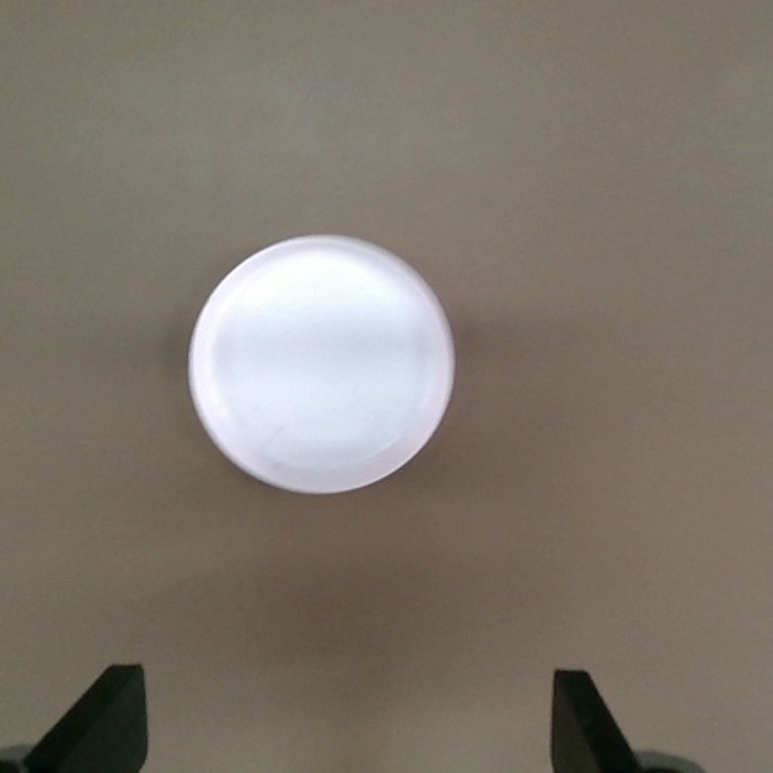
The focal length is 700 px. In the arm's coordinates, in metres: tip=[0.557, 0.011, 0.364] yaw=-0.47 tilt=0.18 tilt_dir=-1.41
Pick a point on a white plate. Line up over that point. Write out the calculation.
White plate: pixel (321, 341)
Spot straight below the gripper: (327, 387)
Offset right in the image: about -0.002 m
Offset up in the image: about 0.035 m
Image right, in the arm's axes = (cos(yaw), sin(yaw)) = (cos(-0.47), sin(-0.47)) = (0.892, -0.453)
Image up, in the arm's axes = (-sin(yaw), cos(yaw)) = (0.453, 0.892)
Move = offset right * image right + offset up * image up = -0.002 * (0.892, -0.453) + 0.035 * (0.453, 0.892) = (0.014, 0.032) m
Target = tip + move = (0.557, 0.011) + (0.014, 0.032) = (0.571, 0.043) m
Length of the move = sqrt(0.014^2 + 0.032^2) = 0.035 m
Lined up before moving (within 0.02 m)? 0.035 >= 0.02, so no
